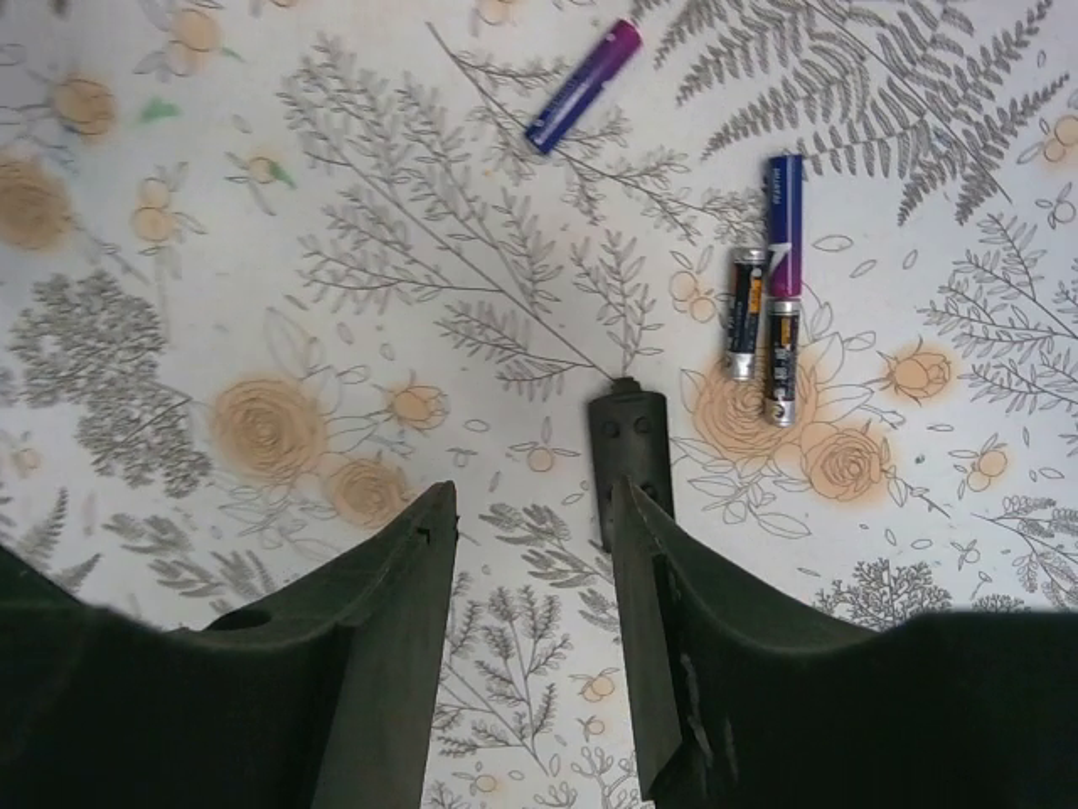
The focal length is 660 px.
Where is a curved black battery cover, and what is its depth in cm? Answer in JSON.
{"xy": [627, 420], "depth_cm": 22.7}
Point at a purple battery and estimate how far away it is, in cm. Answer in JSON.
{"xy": [784, 169], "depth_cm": 19.8}
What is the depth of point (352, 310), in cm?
22.2
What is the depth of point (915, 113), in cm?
20.0
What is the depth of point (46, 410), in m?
0.234
